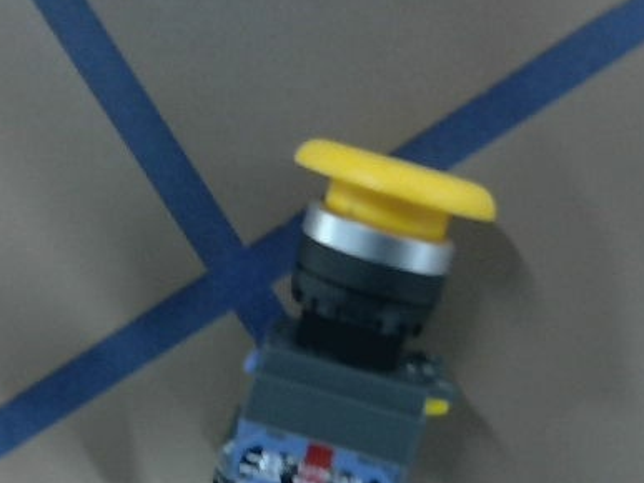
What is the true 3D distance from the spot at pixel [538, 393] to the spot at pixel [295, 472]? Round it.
0.06 meters
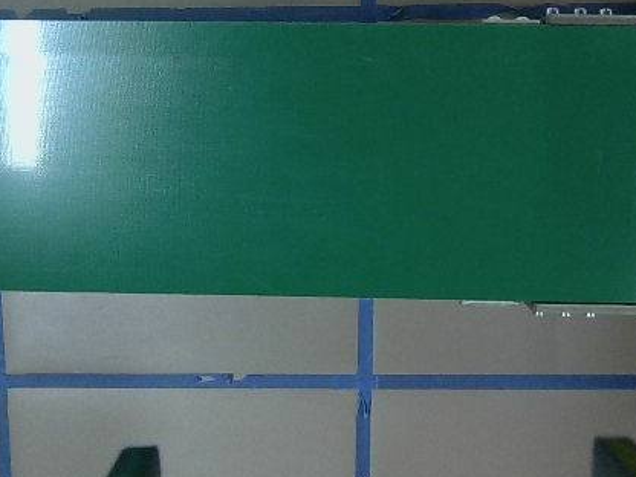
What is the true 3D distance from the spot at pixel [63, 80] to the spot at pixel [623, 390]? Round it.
0.40 meters
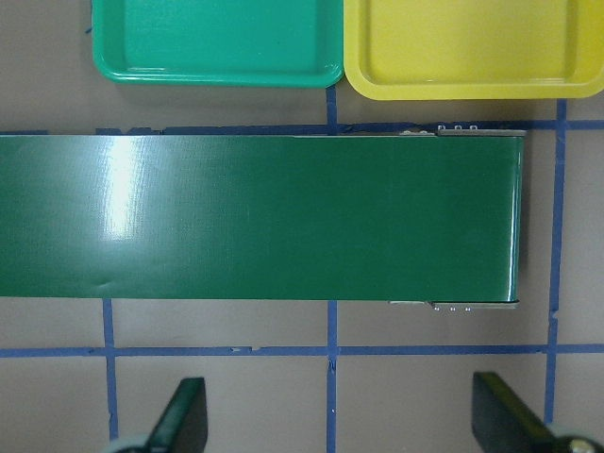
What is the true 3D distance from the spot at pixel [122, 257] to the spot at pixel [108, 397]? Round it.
0.19 meters
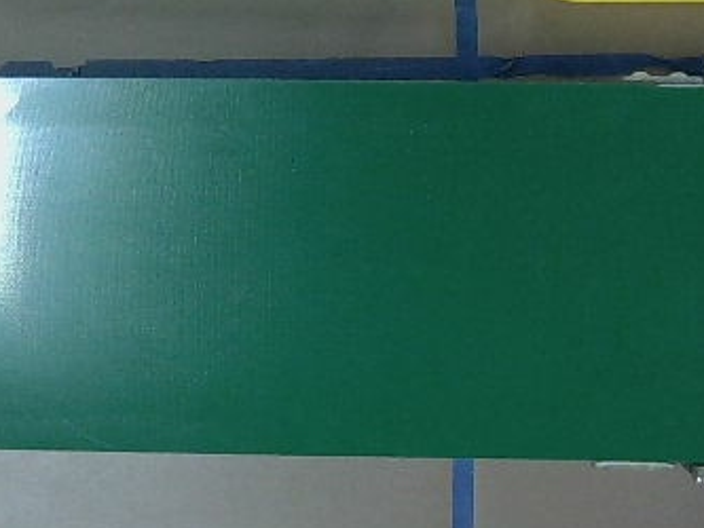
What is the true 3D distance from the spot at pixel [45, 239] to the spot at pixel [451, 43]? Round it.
0.20 meters
